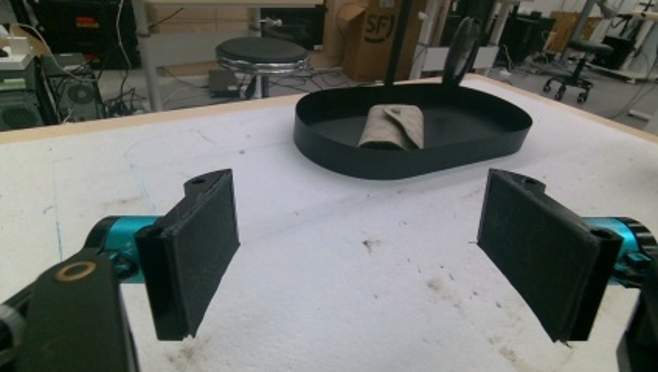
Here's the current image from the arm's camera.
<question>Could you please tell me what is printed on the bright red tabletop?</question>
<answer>The tabletop is white, not red.</answer>
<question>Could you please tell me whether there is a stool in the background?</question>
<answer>Yes, there is.</answer>
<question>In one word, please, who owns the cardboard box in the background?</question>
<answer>Unknown</answer>
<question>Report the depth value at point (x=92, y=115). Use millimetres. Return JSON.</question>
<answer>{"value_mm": 1371}</answer>
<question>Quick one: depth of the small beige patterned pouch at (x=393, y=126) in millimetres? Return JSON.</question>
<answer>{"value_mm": 342}</answer>
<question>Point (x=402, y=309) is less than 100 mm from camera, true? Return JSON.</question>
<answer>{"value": false}</answer>
